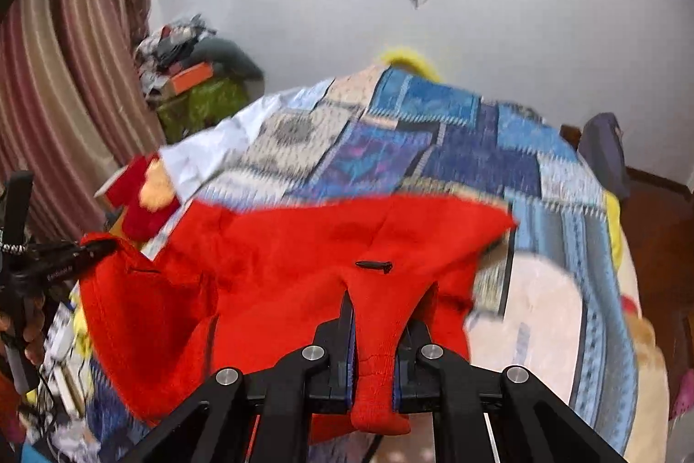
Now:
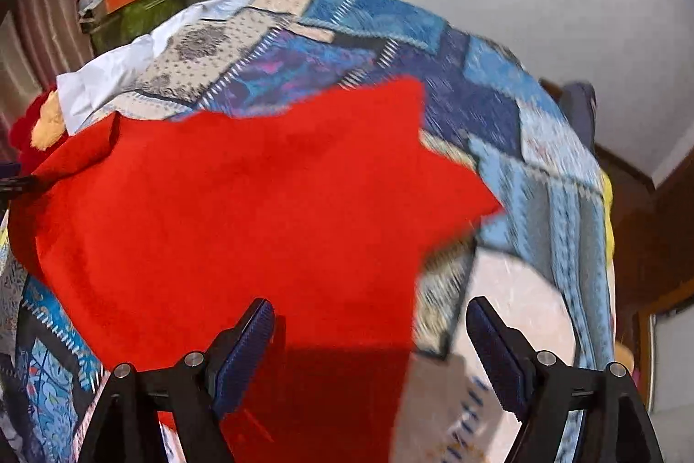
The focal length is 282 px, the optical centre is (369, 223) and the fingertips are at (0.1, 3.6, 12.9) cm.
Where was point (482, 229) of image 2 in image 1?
[516, 240]
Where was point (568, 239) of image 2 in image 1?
[577, 242]
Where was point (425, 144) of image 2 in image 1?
[473, 199]
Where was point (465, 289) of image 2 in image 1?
[509, 274]
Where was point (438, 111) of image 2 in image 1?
[483, 176]
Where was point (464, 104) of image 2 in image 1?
[499, 166]
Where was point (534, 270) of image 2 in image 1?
[552, 262]
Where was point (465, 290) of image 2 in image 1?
[509, 275]
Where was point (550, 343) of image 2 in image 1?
[563, 304]
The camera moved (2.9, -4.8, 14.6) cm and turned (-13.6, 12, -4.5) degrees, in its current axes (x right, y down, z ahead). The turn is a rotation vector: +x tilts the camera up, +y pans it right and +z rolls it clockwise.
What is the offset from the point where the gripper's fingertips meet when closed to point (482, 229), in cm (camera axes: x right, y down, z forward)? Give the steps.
In image 1: (516, 240)
Lens distortion: too large to triangulate
Estimated depth ~ 18.9 cm
Right of the camera ~ 8.1 cm
Down from the camera ~ 0.4 cm
Offset = (right, down, depth) - fingertips = (8.1, 0.4, 18.9) - (0.1, 3.6, 12.9) = (8.0, -3.2, 6.0) cm
Would closing now pinch that exact spot? no
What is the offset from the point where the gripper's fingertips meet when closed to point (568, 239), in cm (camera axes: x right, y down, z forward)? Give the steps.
In image 1: (577, 242)
Lens distortion: too large to triangulate
Estimated depth ~ 22.0 cm
Right of the camera ~ 19.0 cm
Down from the camera ~ 1.5 cm
Offset = (right, down, depth) - fingertips = (19.0, 1.5, 22.0) - (0.1, 3.6, 12.9) = (18.9, -2.1, 9.1) cm
Would closing now pinch that exact spot? no
